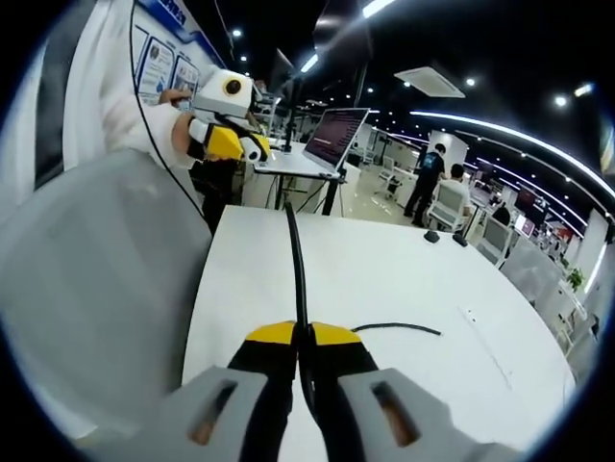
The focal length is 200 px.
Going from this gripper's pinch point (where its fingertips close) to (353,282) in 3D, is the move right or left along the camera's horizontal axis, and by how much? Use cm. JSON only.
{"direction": "right", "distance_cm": 9.3}

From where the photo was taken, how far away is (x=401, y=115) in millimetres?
4681

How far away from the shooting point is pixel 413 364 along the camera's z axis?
245 millimetres

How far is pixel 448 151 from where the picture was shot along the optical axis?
4.578m

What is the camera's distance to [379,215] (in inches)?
129.85

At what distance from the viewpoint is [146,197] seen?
23.6cm

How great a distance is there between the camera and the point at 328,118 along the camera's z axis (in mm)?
746

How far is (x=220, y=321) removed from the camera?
26.0 centimetres

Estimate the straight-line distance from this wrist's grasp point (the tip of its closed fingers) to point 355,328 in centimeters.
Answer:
21.5

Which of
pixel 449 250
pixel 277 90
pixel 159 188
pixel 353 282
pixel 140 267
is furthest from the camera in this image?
pixel 277 90

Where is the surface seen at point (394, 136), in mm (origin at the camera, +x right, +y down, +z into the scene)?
(2482, -2733, 4919)

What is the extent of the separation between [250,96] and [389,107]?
230.95 inches

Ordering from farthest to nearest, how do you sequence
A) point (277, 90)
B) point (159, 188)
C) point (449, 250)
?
point (277, 90) → point (449, 250) → point (159, 188)

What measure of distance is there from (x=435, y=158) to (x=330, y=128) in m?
3.075

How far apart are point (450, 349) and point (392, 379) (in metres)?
0.372

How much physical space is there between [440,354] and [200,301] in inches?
16.96

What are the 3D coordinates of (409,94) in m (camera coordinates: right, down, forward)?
(2.348, -3.143, 3.401)

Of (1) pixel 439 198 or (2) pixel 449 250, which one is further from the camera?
(1) pixel 439 198

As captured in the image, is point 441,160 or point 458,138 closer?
point 441,160

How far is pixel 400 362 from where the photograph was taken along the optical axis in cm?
24.8

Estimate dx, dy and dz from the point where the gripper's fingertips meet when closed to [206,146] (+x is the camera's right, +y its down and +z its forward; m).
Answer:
(-0.110, -0.151, 0.055)

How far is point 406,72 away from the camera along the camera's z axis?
2092 millimetres

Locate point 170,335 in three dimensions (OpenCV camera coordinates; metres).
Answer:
(-0.197, 0.148, 0.215)

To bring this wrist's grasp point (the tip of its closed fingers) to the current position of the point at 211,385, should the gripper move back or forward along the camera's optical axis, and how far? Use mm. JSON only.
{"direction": "back", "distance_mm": 79}

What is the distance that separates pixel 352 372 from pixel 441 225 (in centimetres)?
320.6

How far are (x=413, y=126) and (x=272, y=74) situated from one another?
5.415 metres

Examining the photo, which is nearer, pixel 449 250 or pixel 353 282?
pixel 353 282
